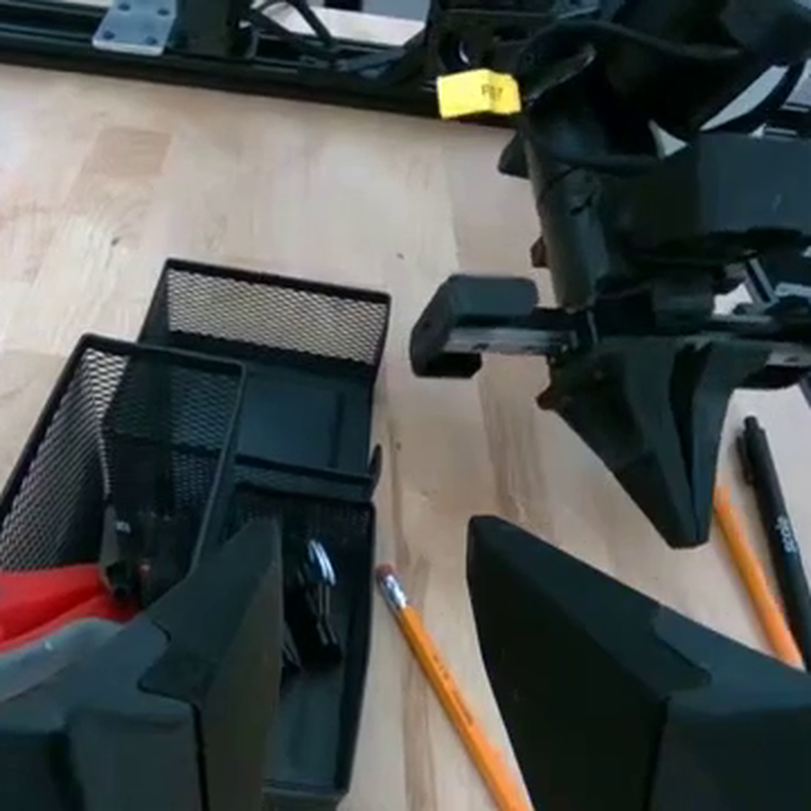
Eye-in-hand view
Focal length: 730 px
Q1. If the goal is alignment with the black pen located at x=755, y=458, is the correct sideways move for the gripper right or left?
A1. right

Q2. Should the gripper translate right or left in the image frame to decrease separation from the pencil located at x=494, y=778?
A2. right

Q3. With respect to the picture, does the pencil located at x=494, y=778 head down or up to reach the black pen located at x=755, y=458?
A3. up

